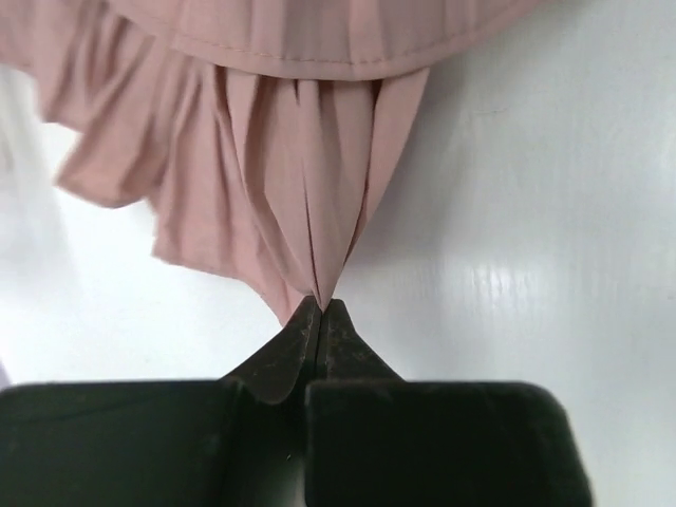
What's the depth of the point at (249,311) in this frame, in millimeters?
265 millimeters

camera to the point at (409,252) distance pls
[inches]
8.0 inches

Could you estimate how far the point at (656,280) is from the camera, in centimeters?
16.2 centimeters

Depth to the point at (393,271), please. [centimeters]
21.2 centimeters

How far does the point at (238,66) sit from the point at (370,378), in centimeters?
14.3 centimeters

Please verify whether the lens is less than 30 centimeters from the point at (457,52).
Yes

